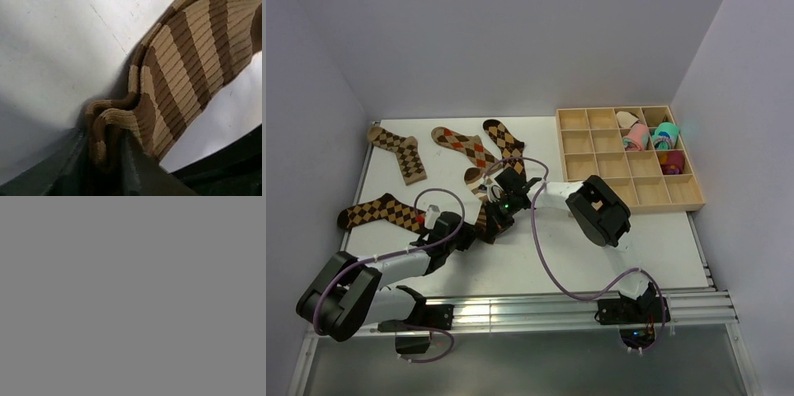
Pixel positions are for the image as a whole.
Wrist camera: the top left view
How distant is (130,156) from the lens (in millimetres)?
107

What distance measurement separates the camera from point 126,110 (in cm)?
15.2

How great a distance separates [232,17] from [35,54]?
0.117 meters

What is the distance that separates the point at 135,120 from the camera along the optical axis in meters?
0.156

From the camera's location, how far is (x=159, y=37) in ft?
0.523

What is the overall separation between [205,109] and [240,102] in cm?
5.3

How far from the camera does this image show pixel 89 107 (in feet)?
0.472

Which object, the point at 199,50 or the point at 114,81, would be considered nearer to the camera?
the point at 114,81

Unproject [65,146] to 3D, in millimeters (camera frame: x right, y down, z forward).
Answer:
(-23, 17, 117)

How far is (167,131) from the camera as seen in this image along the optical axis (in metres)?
0.195

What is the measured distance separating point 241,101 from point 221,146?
0.040 meters

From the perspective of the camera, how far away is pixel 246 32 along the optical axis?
20.0 cm

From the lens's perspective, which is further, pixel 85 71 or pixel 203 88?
pixel 203 88

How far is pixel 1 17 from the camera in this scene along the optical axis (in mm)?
103

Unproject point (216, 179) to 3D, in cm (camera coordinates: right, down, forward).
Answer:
(3.9, 3.7, 15.6)

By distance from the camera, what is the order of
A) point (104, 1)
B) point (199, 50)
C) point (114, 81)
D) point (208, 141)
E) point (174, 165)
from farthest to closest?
point (208, 141) > point (174, 165) > point (199, 50) > point (114, 81) > point (104, 1)

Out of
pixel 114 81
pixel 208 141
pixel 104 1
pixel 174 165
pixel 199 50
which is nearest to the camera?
pixel 104 1

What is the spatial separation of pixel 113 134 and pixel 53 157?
46 mm

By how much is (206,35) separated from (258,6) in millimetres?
46

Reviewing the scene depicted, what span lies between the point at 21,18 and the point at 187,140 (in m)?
0.151

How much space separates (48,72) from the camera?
0.408ft

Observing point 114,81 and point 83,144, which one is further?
point 114,81

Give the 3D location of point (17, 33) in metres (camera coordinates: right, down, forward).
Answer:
(-0.037, -0.021, 0.109)
